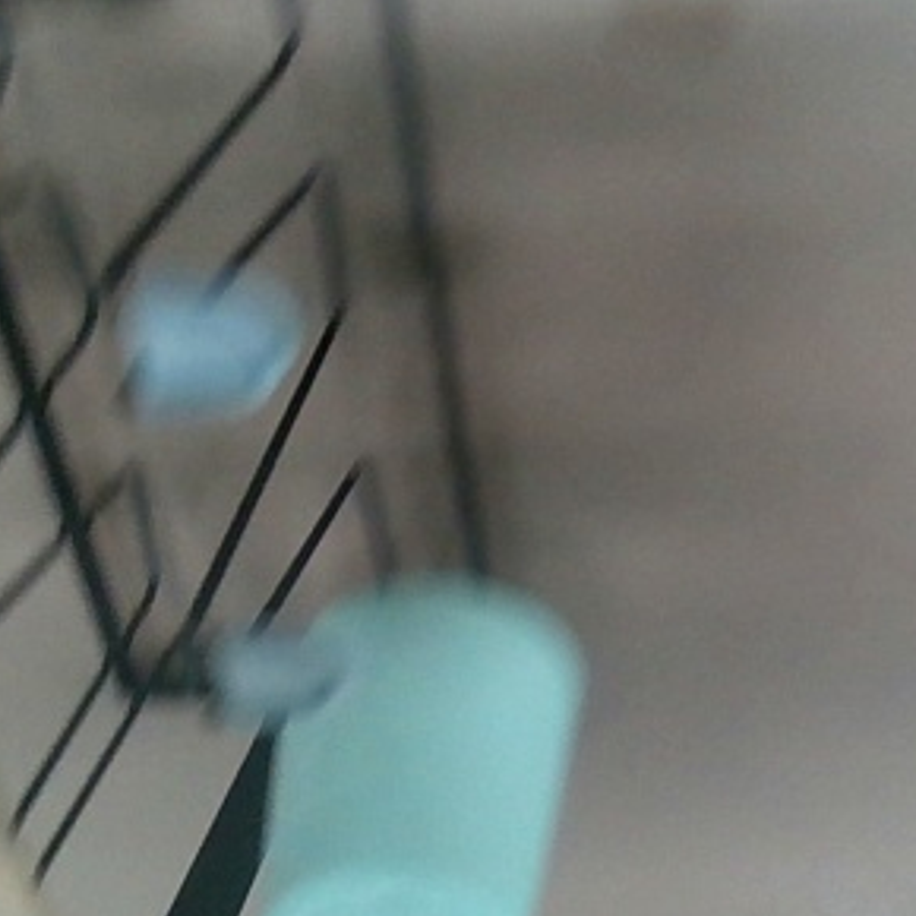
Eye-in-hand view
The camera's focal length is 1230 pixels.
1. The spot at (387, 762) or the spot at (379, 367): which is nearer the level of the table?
The one that's lower is the spot at (379, 367).
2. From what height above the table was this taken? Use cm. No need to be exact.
The camera is 33 cm above the table.
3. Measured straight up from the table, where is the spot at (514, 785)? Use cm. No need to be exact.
Relative to the table, the height of the spot at (514, 785) is 12 cm.
